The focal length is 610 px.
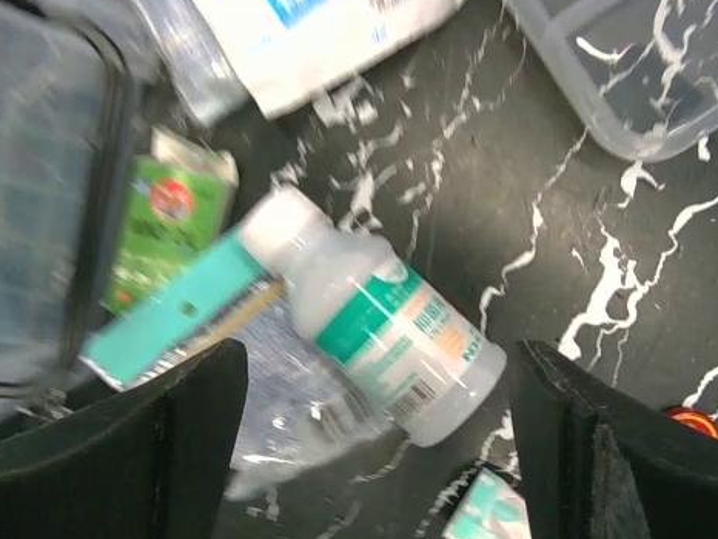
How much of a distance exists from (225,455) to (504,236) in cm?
14.3

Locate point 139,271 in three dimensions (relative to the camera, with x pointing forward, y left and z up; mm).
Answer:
(231, 81, -1)

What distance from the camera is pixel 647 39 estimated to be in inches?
8.63

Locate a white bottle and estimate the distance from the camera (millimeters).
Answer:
(378, 330), 196 millimeters

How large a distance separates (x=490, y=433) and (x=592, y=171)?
0.362 ft

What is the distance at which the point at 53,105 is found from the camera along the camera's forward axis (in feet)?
0.564

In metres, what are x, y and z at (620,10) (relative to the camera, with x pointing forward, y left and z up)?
(0.220, -0.098, 0.097)

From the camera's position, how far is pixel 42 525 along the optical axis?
6.4cm

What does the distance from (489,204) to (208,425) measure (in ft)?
0.490

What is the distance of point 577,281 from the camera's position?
230 millimetres

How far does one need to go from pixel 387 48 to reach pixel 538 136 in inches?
2.61

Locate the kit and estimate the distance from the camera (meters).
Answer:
[8, 185], 0.164 meters

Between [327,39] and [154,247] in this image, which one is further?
[154,247]

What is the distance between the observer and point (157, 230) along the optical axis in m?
0.228

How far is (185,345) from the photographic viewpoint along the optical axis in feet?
0.767

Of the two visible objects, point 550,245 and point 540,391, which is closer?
point 540,391

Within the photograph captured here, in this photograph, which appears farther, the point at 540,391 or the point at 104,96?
the point at 104,96

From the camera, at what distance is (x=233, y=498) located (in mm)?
256

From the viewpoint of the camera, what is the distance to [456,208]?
9.23 inches
